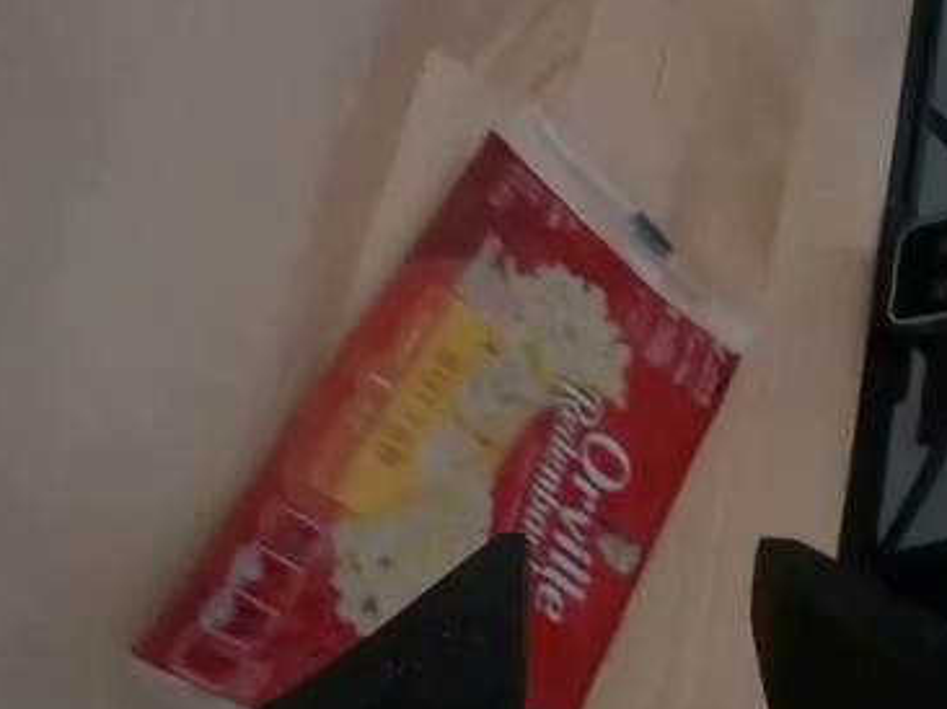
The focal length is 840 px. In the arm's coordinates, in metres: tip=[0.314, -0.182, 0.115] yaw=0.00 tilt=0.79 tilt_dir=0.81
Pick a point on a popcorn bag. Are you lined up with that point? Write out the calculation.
Popcorn bag: at (505, 415)
Spot straight below the gripper: (355, 583)
Offset right in the picture ≈ 0.039 m
Offset up in the picture ≈ 0.044 m
Picture right, in the arm's axes = (cos(yaw), sin(yaw)) = (cos(0.00), sin(0.00)) = (1.000, 0.000)
Picture up, in the arm's axes = (-sin(yaw), cos(yaw)) = (0.000, 1.000)
Move = offset right · picture right + offset up · picture up = 0.039 · (1.000, 0.000) + 0.044 · (0.000, 1.000) = (0.039, 0.044) m
Target = tip + move = (0.314, -0.182) + (0.039, 0.044) = (0.353, -0.138) m
Distance to move = √(0.039² + 0.044²) = 0.059 m
Lined up (within 0.02 m)? 0.059 ≥ 0.02, so no
